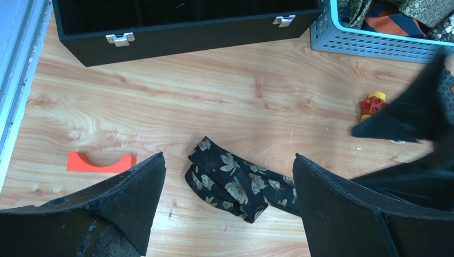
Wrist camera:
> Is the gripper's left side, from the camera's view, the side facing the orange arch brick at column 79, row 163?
yes
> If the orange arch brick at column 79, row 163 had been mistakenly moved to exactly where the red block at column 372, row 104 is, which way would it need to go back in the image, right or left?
left
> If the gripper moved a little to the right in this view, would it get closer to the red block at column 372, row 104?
yes
